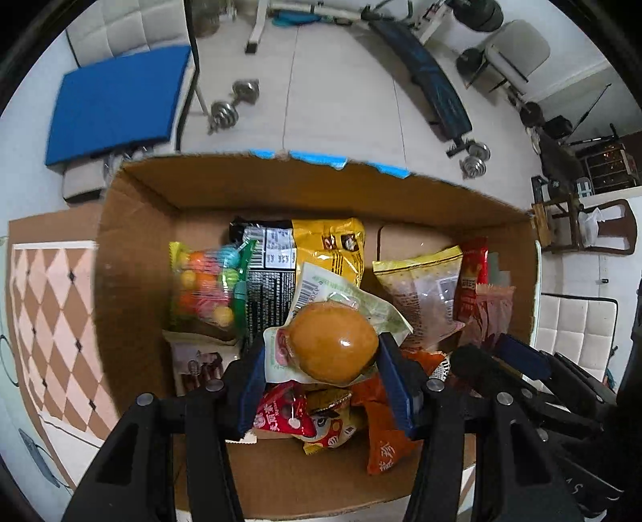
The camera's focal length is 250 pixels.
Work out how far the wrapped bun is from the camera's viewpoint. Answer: It's about 96mm away.
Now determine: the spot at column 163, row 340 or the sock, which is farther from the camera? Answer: This photo doesn't show any sock.
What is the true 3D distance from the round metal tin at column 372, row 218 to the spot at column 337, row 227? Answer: I'd need a view that shows the round metal tin, and this one doesn't.
